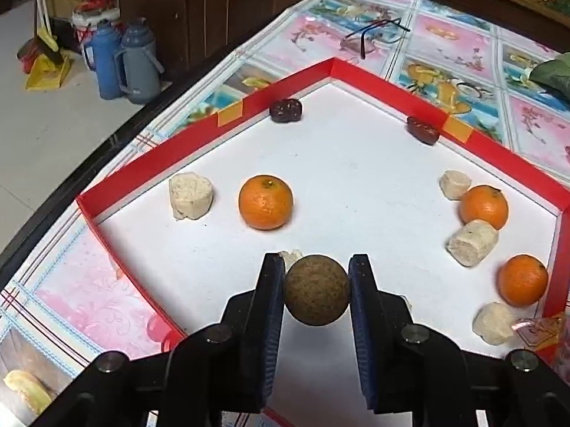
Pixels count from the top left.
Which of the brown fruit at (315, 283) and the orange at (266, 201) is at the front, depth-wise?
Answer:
The brown fruit.
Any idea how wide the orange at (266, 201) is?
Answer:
Roughly 3.1 centimetres.
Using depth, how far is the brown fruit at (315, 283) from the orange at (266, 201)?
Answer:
Roughly 9.8 centimetres.
